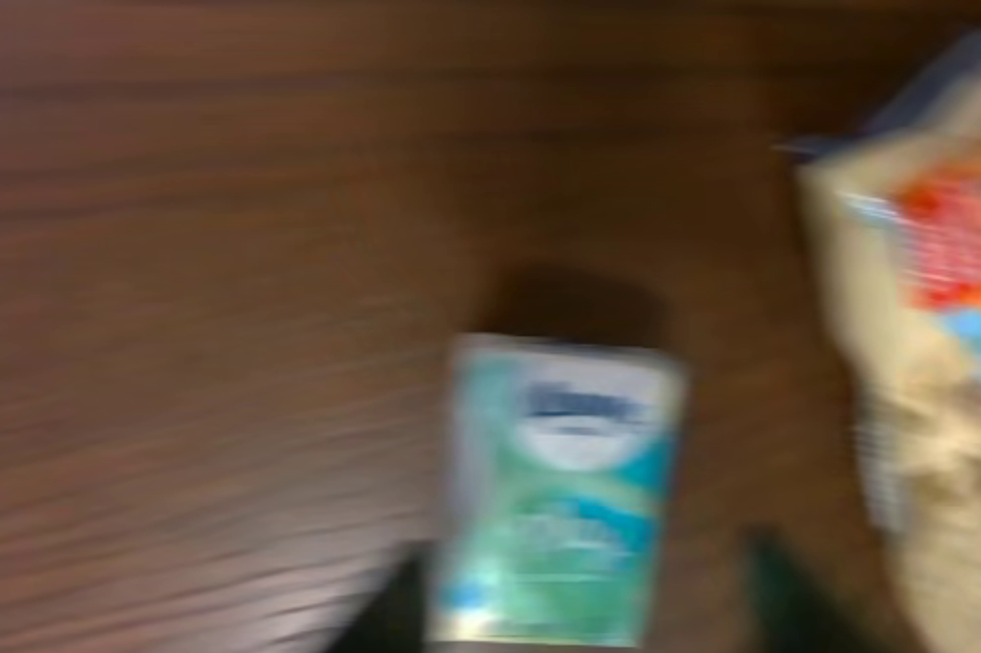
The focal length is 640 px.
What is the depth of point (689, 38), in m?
0.173
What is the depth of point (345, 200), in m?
0.167
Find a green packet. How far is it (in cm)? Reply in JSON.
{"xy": [568, 408], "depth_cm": 14.7}
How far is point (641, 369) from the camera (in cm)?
14.9
